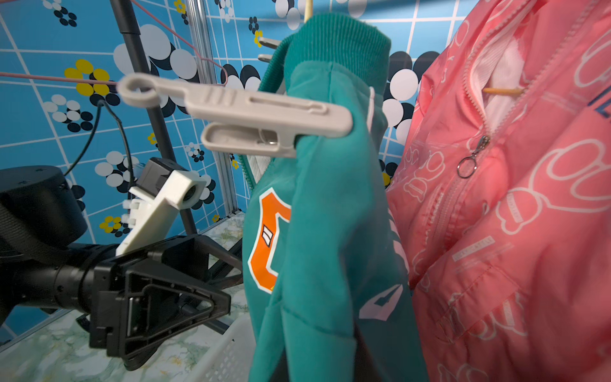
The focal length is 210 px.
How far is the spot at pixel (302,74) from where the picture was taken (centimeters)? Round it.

10 cm

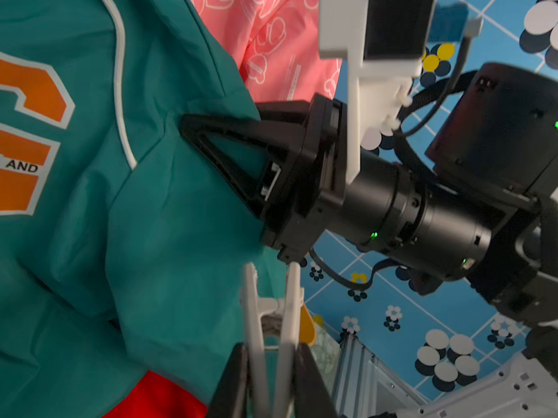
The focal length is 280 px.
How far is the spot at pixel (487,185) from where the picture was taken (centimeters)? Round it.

16 cm

